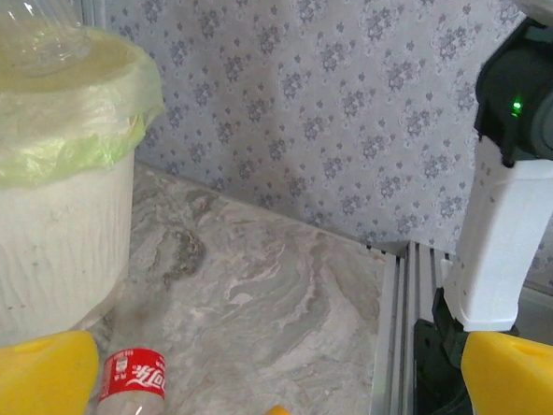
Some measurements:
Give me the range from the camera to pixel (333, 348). Depth: 0.488 meters.
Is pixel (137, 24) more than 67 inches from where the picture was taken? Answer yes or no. no
